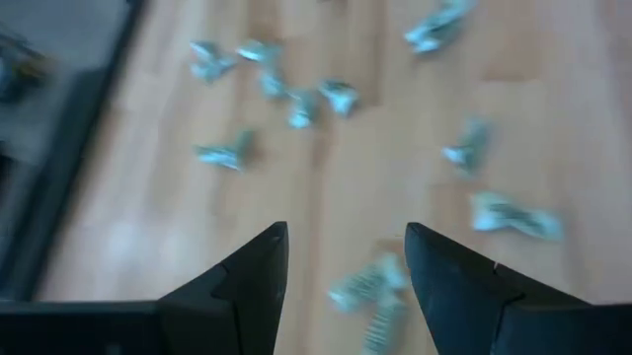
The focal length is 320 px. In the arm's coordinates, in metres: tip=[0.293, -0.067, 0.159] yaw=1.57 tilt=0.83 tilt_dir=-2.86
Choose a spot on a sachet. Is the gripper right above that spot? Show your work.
Sachet: pixel (370, 287)
Spot straight below the gripper: (392, 288)
Error right in the picture ≈ -0.016 m
Error up in the picture ≈ 0.001 m
Picture right, in the arm's axes = (cos(yaw), sin(yaw)) = (cos(1.57), sin(1.57)) = (0.001, 1.000)
Picture up, in the arm's axes = (-sin(yaw), cos(yaw)) = (-1.000, 0.001)
Move = error right · picture right + error up · picture up = -0.016 · (0.001, 1.000) + 0.001 · (-1.000, 0.001) = (-0.001, -0.016) m
Goal = tip + move = (0.293, -0.067) + (-0.001, -0.016) = (0.292, -0.083) m
Length of the move = √((-0.001)² + (-0.016)²) = 0.016 m
Lined up (within 0.02 m)? 0.016 < 0.02, so yes
